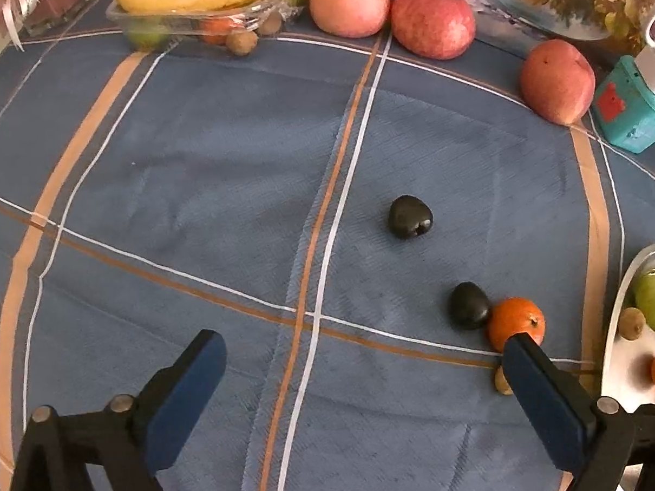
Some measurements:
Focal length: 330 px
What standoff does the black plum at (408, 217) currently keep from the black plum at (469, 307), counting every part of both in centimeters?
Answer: 4
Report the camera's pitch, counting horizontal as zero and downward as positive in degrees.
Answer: 72
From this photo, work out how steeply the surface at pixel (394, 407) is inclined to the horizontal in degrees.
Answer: 0
